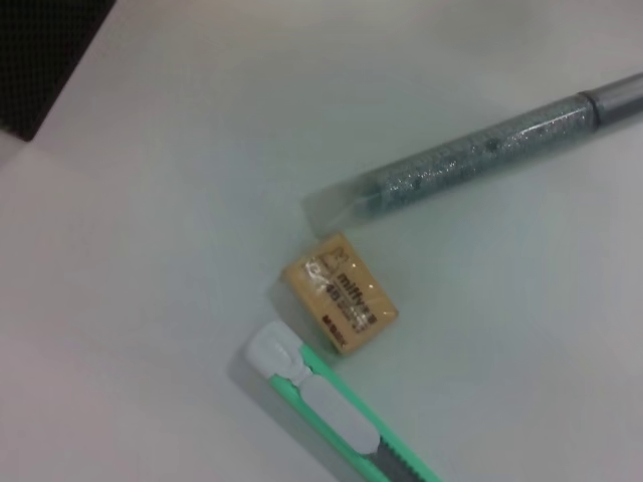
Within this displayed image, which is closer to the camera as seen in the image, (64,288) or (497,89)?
(64,288)

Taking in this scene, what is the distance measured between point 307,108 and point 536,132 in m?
0.073

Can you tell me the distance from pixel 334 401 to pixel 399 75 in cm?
10.9

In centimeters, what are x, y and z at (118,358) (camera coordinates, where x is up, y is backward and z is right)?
(-3.5, -18.5, -5.9)

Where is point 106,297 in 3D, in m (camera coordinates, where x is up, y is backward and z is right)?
(-0.017, -0.187, -0.063)

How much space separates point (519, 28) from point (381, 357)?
0.124 m

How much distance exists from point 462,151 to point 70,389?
0.457ft

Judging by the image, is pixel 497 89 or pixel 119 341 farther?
pixel 497 89

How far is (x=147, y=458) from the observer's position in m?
0.183

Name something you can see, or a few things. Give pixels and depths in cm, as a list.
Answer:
- tan eraser (340, 293): 18.3 cm
- grey glitter glue stick (473, 161): 19.3 cm

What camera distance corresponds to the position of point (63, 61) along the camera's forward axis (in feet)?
0.604

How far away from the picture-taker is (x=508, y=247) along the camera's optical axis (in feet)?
0.668

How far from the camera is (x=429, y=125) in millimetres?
206

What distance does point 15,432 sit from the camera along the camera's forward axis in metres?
0.180

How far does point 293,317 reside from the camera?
0.632 ft

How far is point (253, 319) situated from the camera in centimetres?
19.1

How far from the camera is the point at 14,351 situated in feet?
0.599
